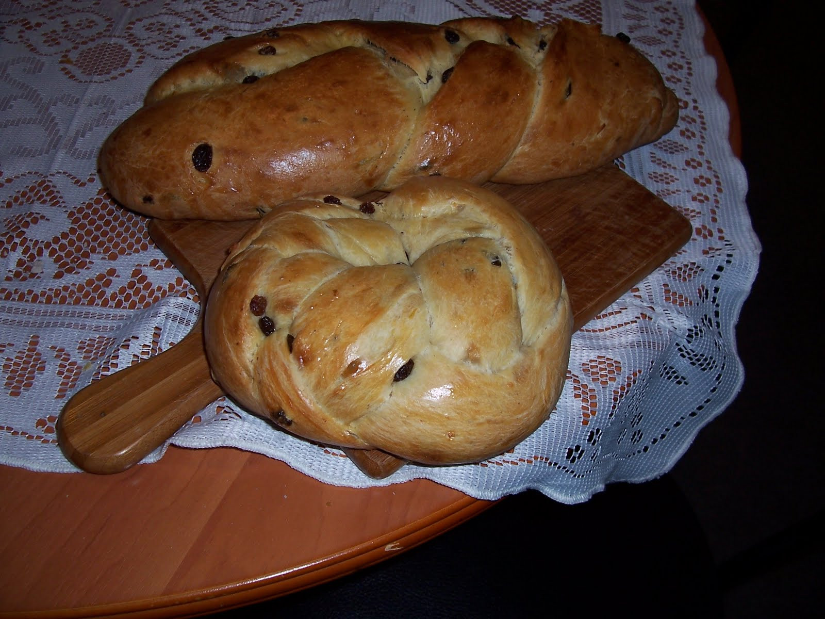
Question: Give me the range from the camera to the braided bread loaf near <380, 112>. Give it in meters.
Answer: 0.53 meters

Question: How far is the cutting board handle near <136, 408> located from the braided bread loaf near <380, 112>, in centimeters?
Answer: 22 centimeters

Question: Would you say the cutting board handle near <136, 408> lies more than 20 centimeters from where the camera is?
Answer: yes

